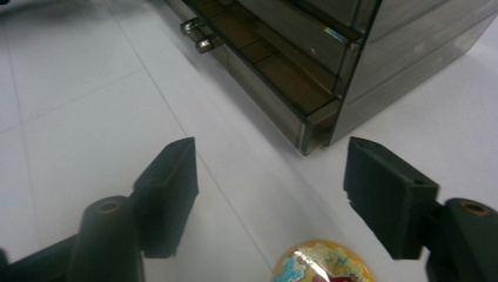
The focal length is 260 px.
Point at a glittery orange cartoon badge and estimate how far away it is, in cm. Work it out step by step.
Location: (318, 261)
Endpoints: (280, 260), (362, 260)
Apparent size = 362 − 280 = 82 px
Actual size ≈ 3.5 cm
Depth = focal length × actual size / apparent size = 260 × 3.5 / 82 = 11.1 cm
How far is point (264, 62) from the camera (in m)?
0.184
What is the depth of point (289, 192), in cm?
13.4
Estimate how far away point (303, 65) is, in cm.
12.6
